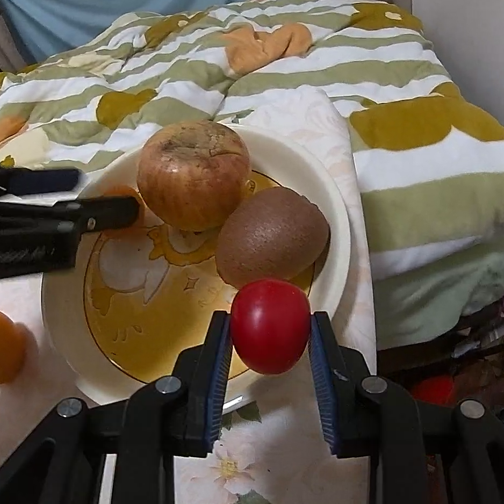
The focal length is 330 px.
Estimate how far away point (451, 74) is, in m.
0.78
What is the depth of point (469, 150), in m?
0.33
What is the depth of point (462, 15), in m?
0.61
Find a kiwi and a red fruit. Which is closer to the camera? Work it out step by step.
Kiwi: at (277, 232), depth ~ 16.4 cm
Red fruit: at (271, 315), depth ~ 10.8 cm
Compare the depths: 10.8 < 16.4
Answer: red fruit
